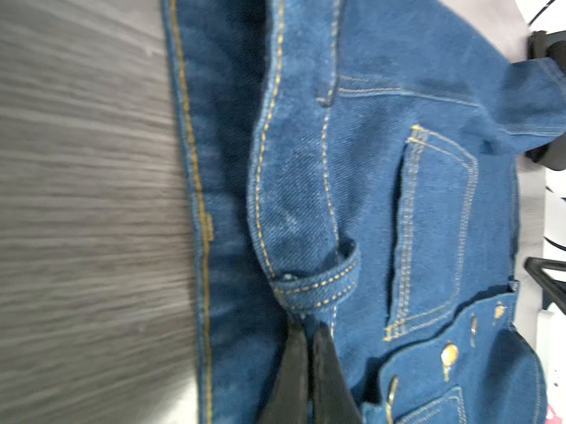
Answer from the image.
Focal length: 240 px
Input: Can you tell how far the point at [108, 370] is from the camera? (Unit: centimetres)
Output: About 8.1 cm from the camera.
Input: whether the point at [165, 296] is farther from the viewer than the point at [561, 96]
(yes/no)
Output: No
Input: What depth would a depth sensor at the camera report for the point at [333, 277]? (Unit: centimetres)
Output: Approximately 9.6 cm.
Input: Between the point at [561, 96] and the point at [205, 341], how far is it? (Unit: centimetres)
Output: I'd say 37.2 cm.
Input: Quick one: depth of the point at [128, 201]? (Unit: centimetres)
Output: Close to 8.0 cm.
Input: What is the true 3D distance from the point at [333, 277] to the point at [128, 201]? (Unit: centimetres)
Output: 7.6 cm
